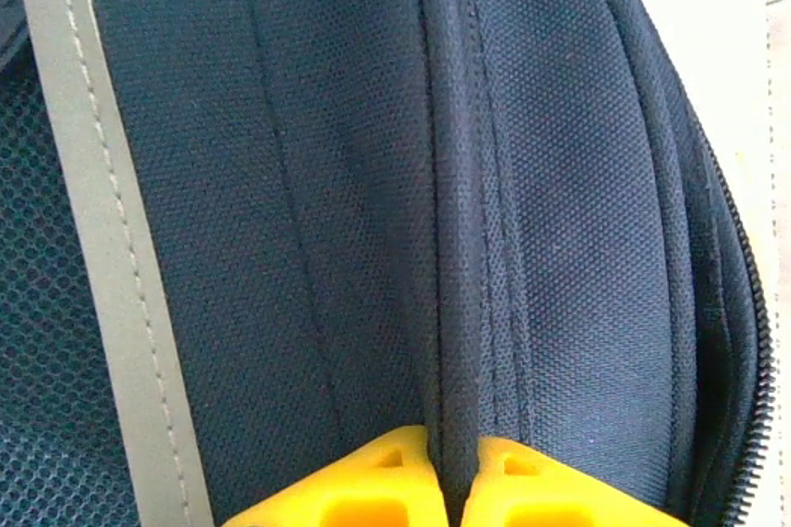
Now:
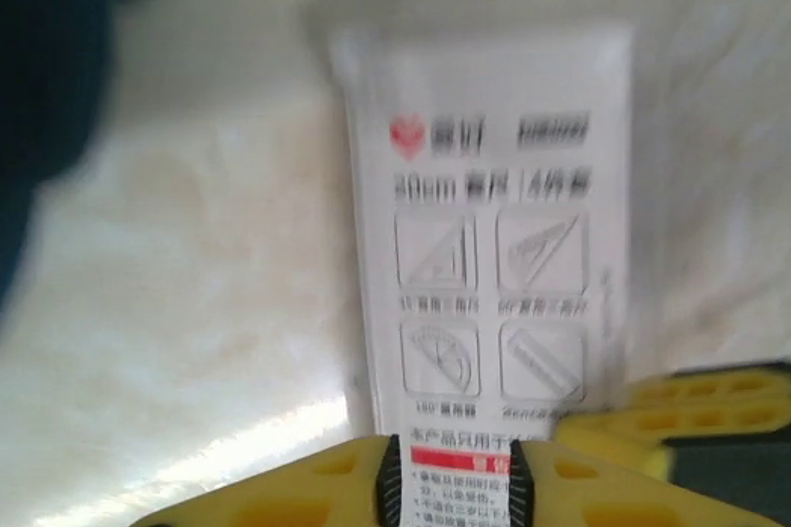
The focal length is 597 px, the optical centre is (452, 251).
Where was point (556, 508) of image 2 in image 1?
on the gripper
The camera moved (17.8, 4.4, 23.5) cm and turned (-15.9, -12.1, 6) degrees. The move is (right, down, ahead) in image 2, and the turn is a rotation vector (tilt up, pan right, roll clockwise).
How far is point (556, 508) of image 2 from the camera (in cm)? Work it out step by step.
In image 1: it moves with the camera, so can't triangulate
Depth by eye ≈ 7.0 cm
